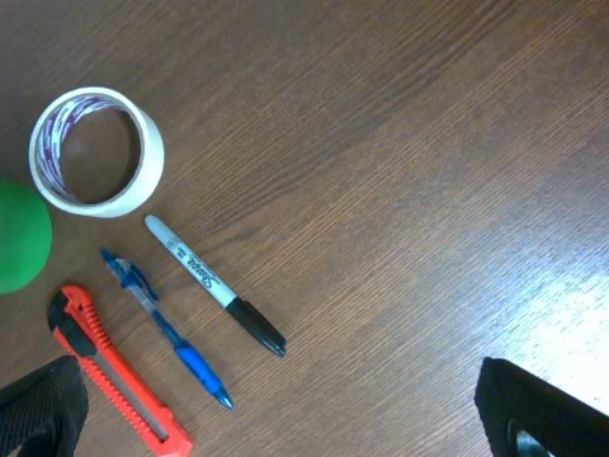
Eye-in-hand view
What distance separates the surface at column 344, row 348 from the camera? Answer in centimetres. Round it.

around 29 cm

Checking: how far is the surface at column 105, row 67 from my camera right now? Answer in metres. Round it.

around 0.31 m

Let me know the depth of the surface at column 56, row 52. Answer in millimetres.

around 310 mm

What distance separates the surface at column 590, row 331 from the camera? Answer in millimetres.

around 279 mm

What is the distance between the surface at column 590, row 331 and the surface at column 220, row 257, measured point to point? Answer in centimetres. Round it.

around 25 cm

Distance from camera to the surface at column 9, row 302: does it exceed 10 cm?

yes

